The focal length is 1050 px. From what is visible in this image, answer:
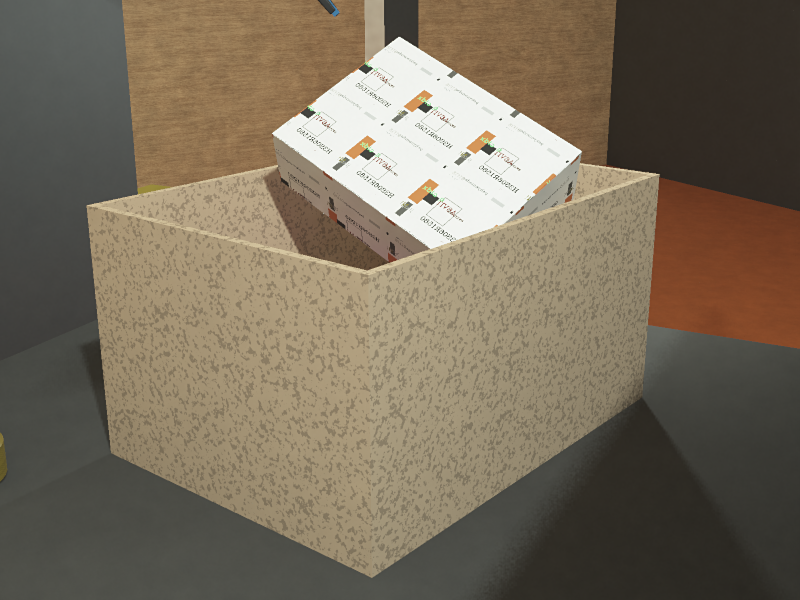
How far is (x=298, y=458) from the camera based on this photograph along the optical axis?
75.1cm

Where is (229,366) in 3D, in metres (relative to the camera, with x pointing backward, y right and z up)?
(-0.776, -0.126, -0.049)

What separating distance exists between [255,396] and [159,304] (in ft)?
0.378

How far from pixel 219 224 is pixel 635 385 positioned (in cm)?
41.9

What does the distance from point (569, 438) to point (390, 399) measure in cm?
27.1

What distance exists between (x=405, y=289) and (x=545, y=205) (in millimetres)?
232

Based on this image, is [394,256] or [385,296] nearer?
[385,296]

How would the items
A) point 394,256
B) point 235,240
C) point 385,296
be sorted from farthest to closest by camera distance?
point 394,256 → point 235,240 → point 385,296

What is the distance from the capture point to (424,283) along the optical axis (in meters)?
0.710

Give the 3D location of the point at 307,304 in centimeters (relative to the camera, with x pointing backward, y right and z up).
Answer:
(-70.5, -6.2, -0.3)

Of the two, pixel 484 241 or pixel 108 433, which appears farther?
pixel 108 433

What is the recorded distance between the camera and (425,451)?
75.1 centimetres

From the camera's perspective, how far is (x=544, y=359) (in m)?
0.858

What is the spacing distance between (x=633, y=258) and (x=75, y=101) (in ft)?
2.677

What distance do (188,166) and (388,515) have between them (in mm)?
3662

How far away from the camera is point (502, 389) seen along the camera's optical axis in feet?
2.679

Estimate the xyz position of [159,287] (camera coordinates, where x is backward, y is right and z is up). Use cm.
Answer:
(-80.7, -18.4, 1.0)

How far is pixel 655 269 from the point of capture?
3.657 metres

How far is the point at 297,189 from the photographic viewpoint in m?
0.932

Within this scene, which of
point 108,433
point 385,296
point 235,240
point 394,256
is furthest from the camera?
point 108,433

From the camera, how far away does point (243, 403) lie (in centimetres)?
77.6

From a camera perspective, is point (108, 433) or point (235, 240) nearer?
point (235, 240)

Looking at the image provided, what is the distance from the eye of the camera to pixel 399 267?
0.685 meters
